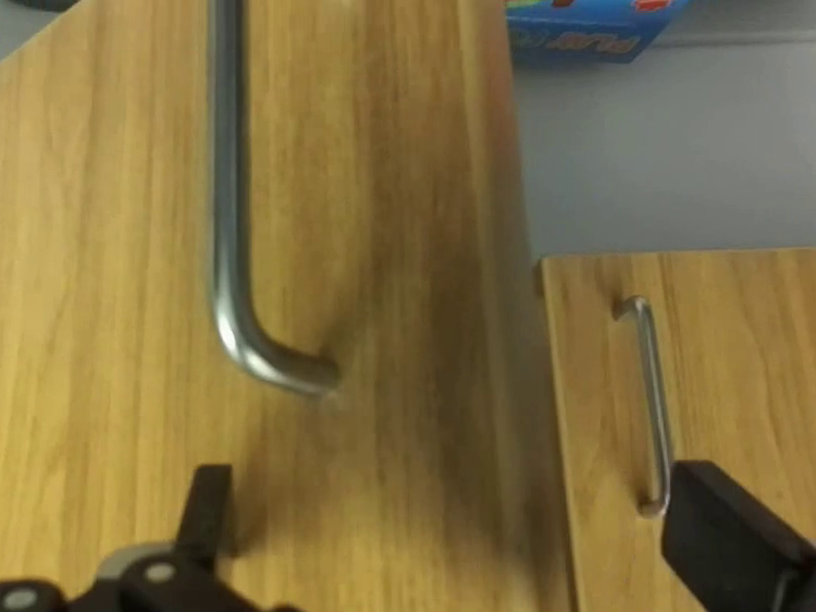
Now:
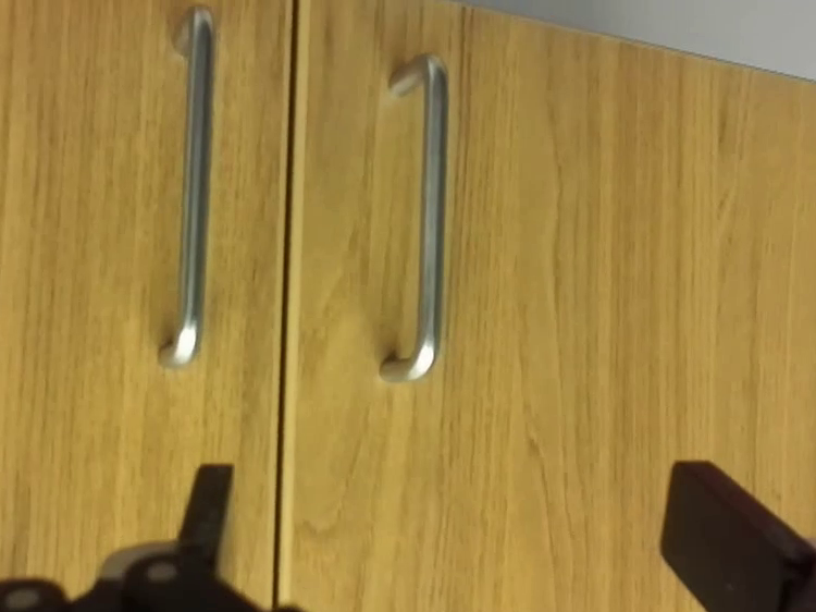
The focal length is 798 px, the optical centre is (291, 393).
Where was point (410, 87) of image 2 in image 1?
[628, 316]
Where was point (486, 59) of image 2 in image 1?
[685, 284]
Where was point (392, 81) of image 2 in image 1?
[616, 314]
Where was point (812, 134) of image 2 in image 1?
out of view
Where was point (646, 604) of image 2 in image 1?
out of view
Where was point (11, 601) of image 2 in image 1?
on the gripper
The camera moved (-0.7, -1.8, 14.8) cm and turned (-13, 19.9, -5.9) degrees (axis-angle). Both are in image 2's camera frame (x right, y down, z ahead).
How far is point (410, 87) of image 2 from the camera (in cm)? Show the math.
Match in image 1: (628, 316)
Lens distortion: small
With the camera's turn undone = (628, 316) rotated by (13, -19.9, 5.9) degrees = (355, 159)
Shift in y = 159 - 87 = 72 px
Pixels from centre = 159 - 393 = -234 px
Depth = (focal length * move down - pixels from centre * move ahead) / shift = (798 * (-1.8) - (-234) * 14.8) / 72 = (-1436.4 - (-3463.2)) / 72 = 2026.8 / 72 = 28.1 cm
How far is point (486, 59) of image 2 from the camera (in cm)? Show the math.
Match in image 1: (685, 284)
Lens distortion: small
With the camera's turn undone = (685, 284) rotated by (13, -19.9, 5.9) degrees = (408, 137)
Shift in x = 408 - 486 = -78 px
Pixels from centre = 408 - 291 = 117 px
Depth = (focal length * move right - pixels from centre * move ahead) / shift = (798 * (-0.7) - 117 * 14.8) / (-78) = (-558.6 - 1731.6) / (-78) = -2290.2 / (-78) = 29.4 cm
